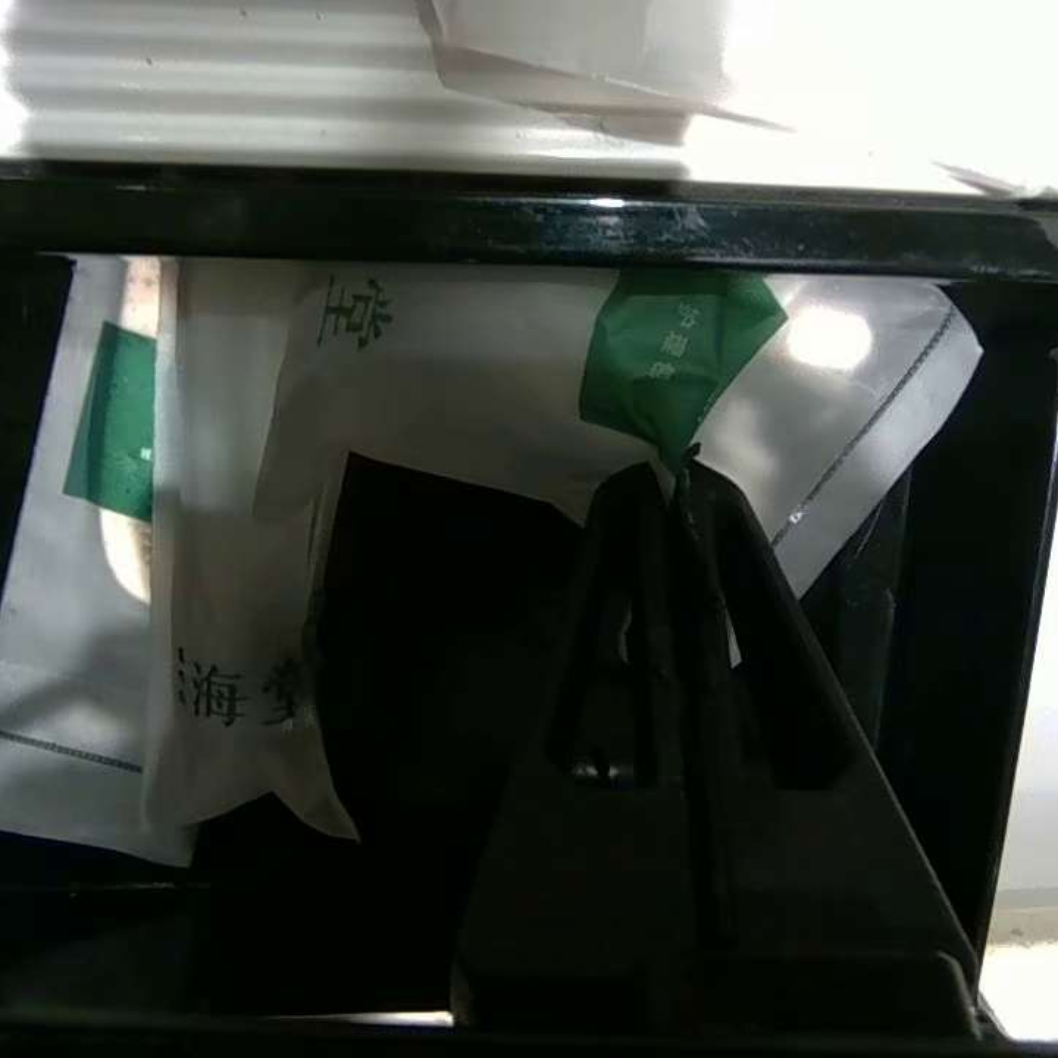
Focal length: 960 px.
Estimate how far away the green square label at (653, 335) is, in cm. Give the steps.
True size ≈ 2.0 cm
Edges: (603, 305), (731, 383)
Apparent size = √((731 - 603)² + (383 - 305)²) = 150 px
Depth = focal length · true size / apparent size = 960 · 2.0 / 150 = 12.8 cm
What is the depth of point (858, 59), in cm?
9.8
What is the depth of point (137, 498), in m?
0.149
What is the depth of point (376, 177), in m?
0.101
